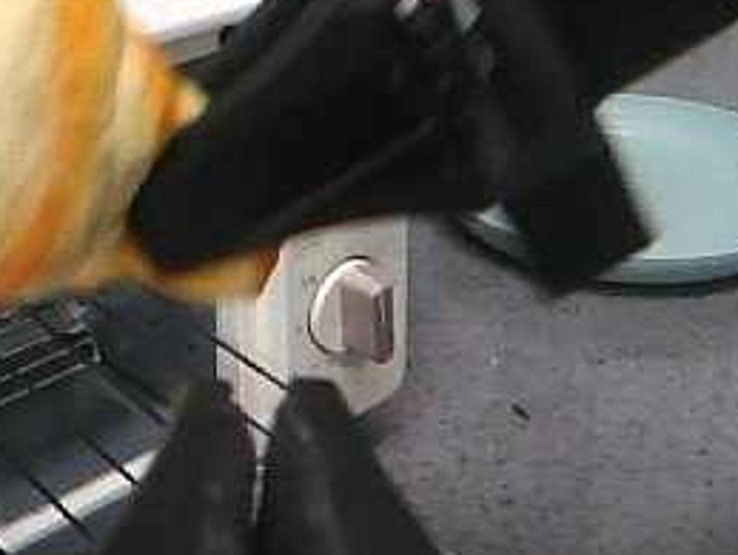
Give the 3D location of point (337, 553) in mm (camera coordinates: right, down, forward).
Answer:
(-2, 16, 87)

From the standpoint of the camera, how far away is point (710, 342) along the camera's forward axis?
637 millimetres

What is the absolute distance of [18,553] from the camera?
461 millimetres

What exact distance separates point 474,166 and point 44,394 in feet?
1.164

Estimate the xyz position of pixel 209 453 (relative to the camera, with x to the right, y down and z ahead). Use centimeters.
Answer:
(-1.1, 1.2, 9.9)

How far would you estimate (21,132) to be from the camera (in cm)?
23.4

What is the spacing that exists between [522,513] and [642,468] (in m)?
0.056

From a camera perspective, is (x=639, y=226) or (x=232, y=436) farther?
(x=639, y=226)

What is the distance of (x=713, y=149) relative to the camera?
2.594 feet

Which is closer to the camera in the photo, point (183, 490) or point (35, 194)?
point (183, 490)

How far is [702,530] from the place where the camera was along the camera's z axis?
0.532 meters

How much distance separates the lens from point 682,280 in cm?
66.4

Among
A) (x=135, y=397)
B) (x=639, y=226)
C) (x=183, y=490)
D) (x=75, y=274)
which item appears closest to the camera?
(x=183, y=490)

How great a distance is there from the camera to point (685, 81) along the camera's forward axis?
2.941 feet

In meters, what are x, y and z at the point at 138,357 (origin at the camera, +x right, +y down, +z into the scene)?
(-0.093, 0.032, 0.572)

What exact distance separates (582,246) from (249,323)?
0.283 m

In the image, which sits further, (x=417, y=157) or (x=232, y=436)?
(x=417, y=157)

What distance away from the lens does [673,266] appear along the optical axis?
658 millimetres

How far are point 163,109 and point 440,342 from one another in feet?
1.270

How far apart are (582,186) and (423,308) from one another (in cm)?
44.2

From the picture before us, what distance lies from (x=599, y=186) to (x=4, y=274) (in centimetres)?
10.2

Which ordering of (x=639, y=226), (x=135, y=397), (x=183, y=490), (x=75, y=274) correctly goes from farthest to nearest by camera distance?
(x=135, y=397) > (x=75, y=274) > (x=639, y=226) > (x=183, y=490)

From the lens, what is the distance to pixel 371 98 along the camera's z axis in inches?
9.80
